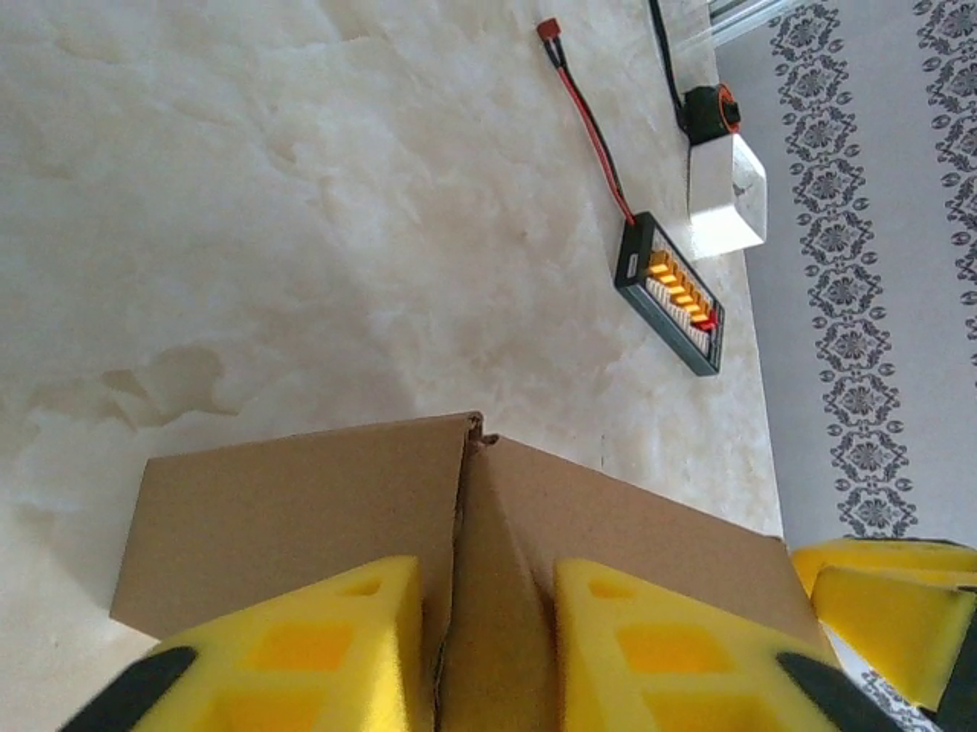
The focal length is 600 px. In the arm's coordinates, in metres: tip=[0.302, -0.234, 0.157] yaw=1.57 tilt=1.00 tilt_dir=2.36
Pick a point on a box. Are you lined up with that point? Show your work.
Box: at (241, 525)
Spot straight below the gripper: (483, 590)
Offset right in the picture ≈ -0.003 m
Offset up in the picture ≈ 0.006 m
Picture right, in the arm's axes = (cos(yaw), sin(yaw)) = (cos(1.57), sin(1.57)) = (0.001, 1.000)
Picture up, in the arm's axes = (-sin(yaw), cos(yaw)) = (-1.000, 0.001)
Move = offset right × picture right + offset up × picture up = -0.003 × (0.001, 1.000) + 0.006 × (-1.000, 0.001) = (-0.006, -0.003) m
Target = tip + move = (0.302, -0.234) + (-0.006, -0.003) = (0.296, -0.237) m
Length of the move = √((-0.006)² + (-0.003)²) = 0.007 m
Lined up (within 0.02 m)? 0.007 < 0.02, so yes
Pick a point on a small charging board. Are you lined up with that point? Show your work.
Small charging board: at (657, 281)
Spot straight below the gripper: (483, 590)
Offset right in the picture ≈ 0.328 m
Offset up in the picture ≈ 0.165 m
Picture right, in the arm's axes = (cos(yaw), sin(yaw)) = (cos(1.57), sin(1.57)) = (0.001, 1.000)
Picture up, in the arm's axes = (-sin(yaw), cos(yaw)) = (-1.000, 0.001)
Move = offset right × picture right + offset up × picture up = 0.328 × (0.001, 1.000) + 0.165 × (-1.000, 0.001) = (-0.165, 0.328) m
Target = tip + move = (0.302, -0.234) + (-0.165, 0.328) = (0.137, 0.094) m
Length of the move = √((-0.165)² + 0.328²) = 0.367 m
Lined up (within 0.02 m)? 0.367 ≥ 0.02, so no
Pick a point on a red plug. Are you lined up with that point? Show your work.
Red plug: at (547, 29)
Spot straight below the gripper: (483, 590)
Offset right in the picture ≈ 0.213 m
Offset up in the picture ≈ 0.315 m
Picture right, in the arm's axes = (cos(yaw), sin(yaw)) = (cos(1.57), sin(1.57)) = (0.001, 1.000)
Picture up, in the arm's axes = (-sin(yaw), cos(yaw)) = (-1.000, 0.001)
Move = offset right × picture right + offset up × picture up = 0.213 × (0.001, 1.000) + 0.315 × (-1.000, 0.001) = (-0.315, 0.213) m
Target = tip + move = (0.302, -0.234) + (-0.315, 0.213) = (-0.013, -0.021) m
Length of the move = √((-0.315)² + 0.213²) = 0.380 m
Lined up (within 0.02 m)? 0.380 ≥ 0.02, so no
